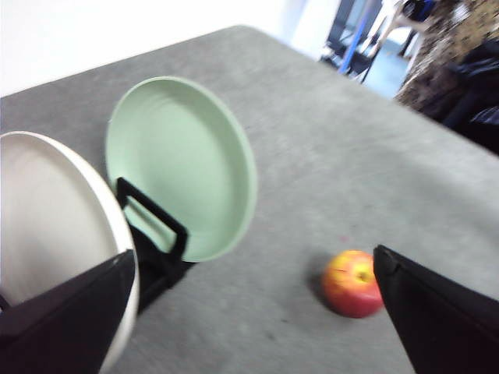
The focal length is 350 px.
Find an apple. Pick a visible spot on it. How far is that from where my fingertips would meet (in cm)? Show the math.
Where the fingertips would meet: pixel (258, 272), depth ≈ 12.3 cm
Apple: pixel (352, 292), depth ≈ 38.7 cm
Ahead = object depth − fingertip depth = 38.7 − 12.3 = 26.4 cm
Right of the fingertips ≈ 10.5 cm
Down from the fingertips ≈ 8.5 cm
Total distance = √(ahead² + right² + down²) = √(26.4² + 10.5² + 8.5²) = 29.7 cm
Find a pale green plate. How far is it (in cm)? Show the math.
Position in the image: (175, 142)
Opposite edges: (122, 98), (246, 226)
Size in the image = √((246 − 122)² + (226 − 98)²) = 178 px
Real size ≈ 19.6 cm
Depth = focal length × real size / size in the image = 350 × 19.6 / 178 = 38.5 cm
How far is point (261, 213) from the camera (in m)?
0.508
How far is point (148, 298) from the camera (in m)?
0.377
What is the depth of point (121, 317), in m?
0.118
